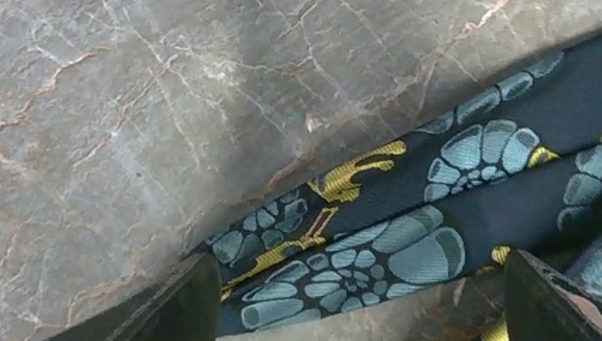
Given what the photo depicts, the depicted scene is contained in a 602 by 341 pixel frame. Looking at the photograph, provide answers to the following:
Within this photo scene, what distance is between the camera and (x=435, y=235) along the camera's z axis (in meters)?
0.162

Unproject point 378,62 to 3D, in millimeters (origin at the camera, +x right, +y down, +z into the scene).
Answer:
(20, -28, 157)

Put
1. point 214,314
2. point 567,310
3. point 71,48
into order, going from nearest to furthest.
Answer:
1. point 567,310
2. point 214,314
3. point 71,48

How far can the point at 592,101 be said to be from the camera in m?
0.148

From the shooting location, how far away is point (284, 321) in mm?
176

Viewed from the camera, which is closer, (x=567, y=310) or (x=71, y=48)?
(x=567, y=310)

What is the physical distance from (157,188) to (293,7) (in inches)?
2.44

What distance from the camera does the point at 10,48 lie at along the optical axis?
0.167 metres

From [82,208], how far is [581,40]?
0.466 ft

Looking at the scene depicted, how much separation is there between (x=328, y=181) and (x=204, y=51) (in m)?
0.046

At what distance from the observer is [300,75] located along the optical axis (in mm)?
160

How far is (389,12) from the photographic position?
0.153 meters

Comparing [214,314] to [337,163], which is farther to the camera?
[337,163]

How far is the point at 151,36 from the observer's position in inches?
6.38

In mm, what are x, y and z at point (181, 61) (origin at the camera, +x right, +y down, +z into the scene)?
(-30, -28, 163)

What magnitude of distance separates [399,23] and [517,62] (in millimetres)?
32

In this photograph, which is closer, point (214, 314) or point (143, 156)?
point (214, 314)

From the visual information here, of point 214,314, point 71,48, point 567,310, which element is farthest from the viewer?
point 71,48

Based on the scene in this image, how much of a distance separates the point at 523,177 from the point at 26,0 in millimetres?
135

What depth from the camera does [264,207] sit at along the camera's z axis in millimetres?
169

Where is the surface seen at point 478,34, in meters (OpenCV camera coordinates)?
(0.045, -0.034, 0.152)

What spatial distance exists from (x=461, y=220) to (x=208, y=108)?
7.3 centimetres

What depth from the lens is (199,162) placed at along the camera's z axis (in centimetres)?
17.0
